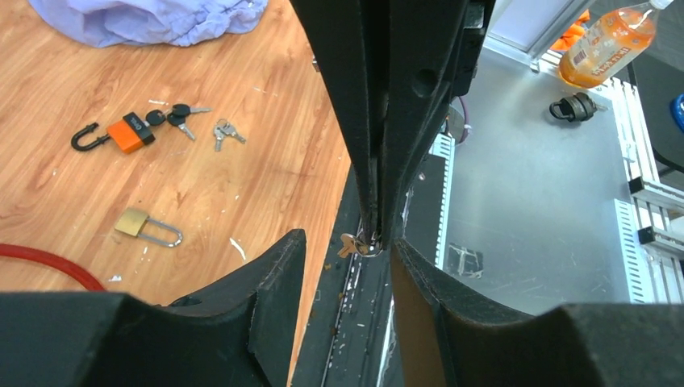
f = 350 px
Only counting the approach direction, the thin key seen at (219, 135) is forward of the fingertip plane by 12 inches.
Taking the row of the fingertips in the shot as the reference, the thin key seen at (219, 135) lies above it.
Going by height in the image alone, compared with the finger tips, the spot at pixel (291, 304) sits lower.
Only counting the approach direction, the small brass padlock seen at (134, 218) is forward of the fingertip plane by 6 inches.
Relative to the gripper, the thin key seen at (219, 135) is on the left.
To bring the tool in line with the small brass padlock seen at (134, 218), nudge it left.
